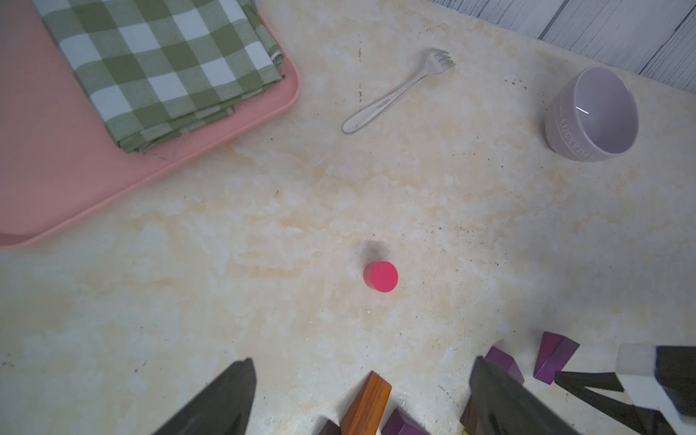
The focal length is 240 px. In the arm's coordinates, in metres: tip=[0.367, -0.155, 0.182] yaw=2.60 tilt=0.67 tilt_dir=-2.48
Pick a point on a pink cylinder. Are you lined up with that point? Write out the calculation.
Pink cylinder: at (380, 277)
Going straight down, the gripper lands at: (312, 305)
Offset right in the picture: about 0.065 m
Offset up in the picture: about 0.028 m
Picture right, in the arm's axes = (cos(yaw), sin(yaw)) = (cos(2.60), sin(2.60)) = (-0.857, 0.516)
Picture up, in the arm's axes = (-sin(yaw), cos(yaw)) = (-0.516, -0.857)
Move = offset right * picture right + offset up * picture up = 0.065 * (-0.857, 0.516) + 0.028 * (-0.516, -0.857) = (-0.070, 0.010) m
Goal = tip + move = (0.367, -0.155) + (-0.070, 0.010) = (0.297, -0.145) m
Length of the move = sqrt((-0.070)^2 + 0.010^2) = 0.071 m
Lined up (within 0.02 m)? 0.071 >= 0.02, so no
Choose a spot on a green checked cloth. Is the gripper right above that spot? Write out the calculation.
Green checked cloth: at (158, 64)
Going straight down, the gripper lands at: (312, 305)
Offset right in the picture: about -0.152 m
Offset up in the picture: about 0.218 m
Picture right, in the arm's axes = (cos(yaw), sin(yaw)) = (cos(2.60), sin(2.60)) = (-0.857, 0.516)
Picture up, in the arm's axes = (-sin(yaw), cos(yaw)) = (-0.516, -0.857)
Move = offset right * picture right + offset up * picture up = -0.152 * (-0.857, 0.516) + 0.218 * (-0.516, -0.857) = (0.018, -0.265) m
Goal = tip + move = (0.367, -0.155) + (0.018, -0.265) = (0.385, -0.420) m
Length of the move = sqrt(0.018^2 + (-0.265)^2) = 0.266 m
Lined up (within 0.02 m)? 0.266 >= 0.02, so no
